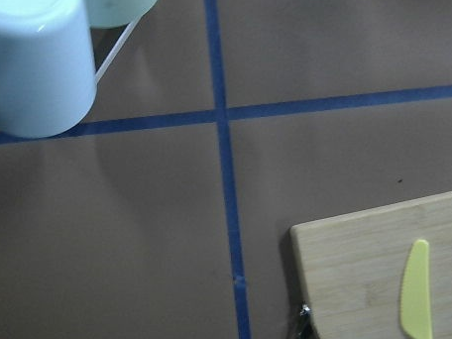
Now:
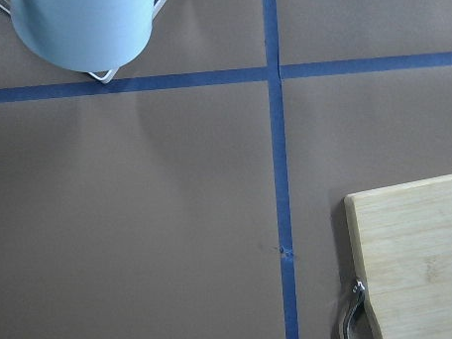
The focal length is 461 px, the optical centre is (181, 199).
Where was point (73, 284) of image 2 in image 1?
[41, 315]
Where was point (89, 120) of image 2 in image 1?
[52, 163]
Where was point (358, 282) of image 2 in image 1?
[304, 306]
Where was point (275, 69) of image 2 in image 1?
[222, 112]
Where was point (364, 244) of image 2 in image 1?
[308, 272]
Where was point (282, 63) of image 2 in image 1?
[230, 106]
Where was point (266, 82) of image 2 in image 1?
[214, 124]
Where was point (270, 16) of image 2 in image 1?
[217, 62]
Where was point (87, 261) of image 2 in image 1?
[54, 292]
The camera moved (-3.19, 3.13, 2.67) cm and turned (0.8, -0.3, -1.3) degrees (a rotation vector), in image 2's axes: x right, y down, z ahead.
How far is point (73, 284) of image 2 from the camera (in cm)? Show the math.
In image 1: (41, 315)
Lens distortion: small
With the camera's turn undone = (41, 315) rotated by (-0.8, 0.3, 1.3) degrees = (40, 318)
Disparity in y = 318 - 284 = 34 px
Pixels from centre = 318 - 199 = 119 px
Depth = (focal length * move down - pixels from centre * move ahead) / disparity = (461 * 3.13 - 119 * 2.67) / 34 = (1442.93 - 317.73) / 34 = 1125.2 / 34 = 33.1 cm
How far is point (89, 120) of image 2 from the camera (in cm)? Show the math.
In image 1: (52, 163)
Lens distortion: small
With the camera's turn undone = (52, 163) rotated by (-0.8, 0.3, 1.3) degrees = (56, 167)
Disparity in y = 167 - 120 = 47 px
Pixels from centre = 167 - 199 = -32 px
Depth = (focal length * move down - pixels from centre * move ahead) / disparity = (461 * 3.13 - (-32) * 2.67) / 47 = (1442.93 - (-85.44)) / 47 = 1528.37 / 47 = 32.5 cm
